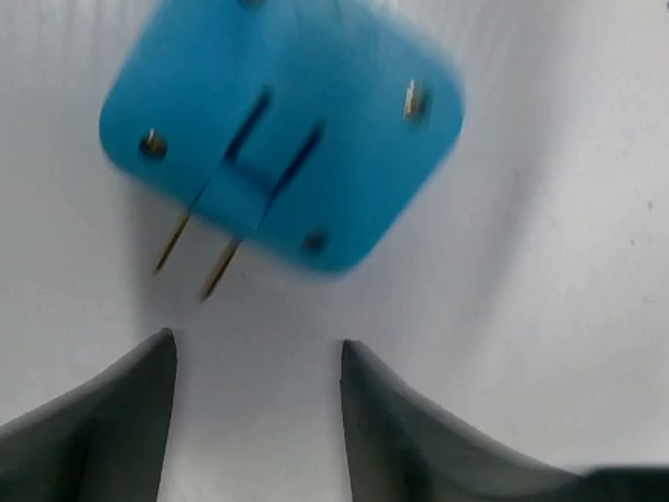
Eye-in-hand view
The spot at (x=637, y=313) appears at a camera distance of 176 millimetres.
From the look of it, the spot at (x=284, y=29) is 113 millimetres from the camera.
The picture puts the spot at (x=528, y=102) at a depth of 143 millimetres.
In this photo, of the spot at (x=383, y=381) and the spot at (x=665, y=355), the one closer to the camera is the spot at (x=383, y=381).
A string stretched from the spot at (x=284, y=29) to the spot at (x=401, y=81) would measure 26 millimetres.
The distance between the lens and the spot at (x=401, y=81) is 123 millimetres.
The distance from the camera to the spot at (x=354, y=46) is 118 millimetres.
